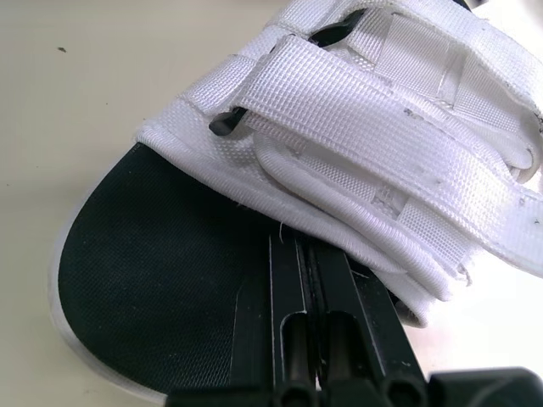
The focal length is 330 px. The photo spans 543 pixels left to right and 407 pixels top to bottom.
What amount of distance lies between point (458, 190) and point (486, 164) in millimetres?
13

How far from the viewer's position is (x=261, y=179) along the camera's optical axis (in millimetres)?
78

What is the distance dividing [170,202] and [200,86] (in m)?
0.031

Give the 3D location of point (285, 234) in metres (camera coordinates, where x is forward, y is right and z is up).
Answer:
(0.081, 0.003, -0.007)

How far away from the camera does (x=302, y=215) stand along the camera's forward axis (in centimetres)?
7.6

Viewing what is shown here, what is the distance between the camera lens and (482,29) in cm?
9.2

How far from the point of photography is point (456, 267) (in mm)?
78

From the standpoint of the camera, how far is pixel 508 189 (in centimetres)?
8.2

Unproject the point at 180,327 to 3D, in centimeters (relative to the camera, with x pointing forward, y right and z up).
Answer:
(8.6, -2.5, -3.2)

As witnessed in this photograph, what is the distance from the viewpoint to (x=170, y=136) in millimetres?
81

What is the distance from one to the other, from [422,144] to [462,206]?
0.017 metres

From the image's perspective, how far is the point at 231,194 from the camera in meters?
0.081

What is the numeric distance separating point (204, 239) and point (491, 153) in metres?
0.079

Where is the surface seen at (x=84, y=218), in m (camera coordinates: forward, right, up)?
(0.088, -0.051, -0.004)

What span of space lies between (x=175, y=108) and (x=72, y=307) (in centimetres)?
5.6

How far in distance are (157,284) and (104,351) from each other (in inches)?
0.81

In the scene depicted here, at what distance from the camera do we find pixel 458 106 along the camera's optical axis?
0.087m

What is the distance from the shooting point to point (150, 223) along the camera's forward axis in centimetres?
8.8
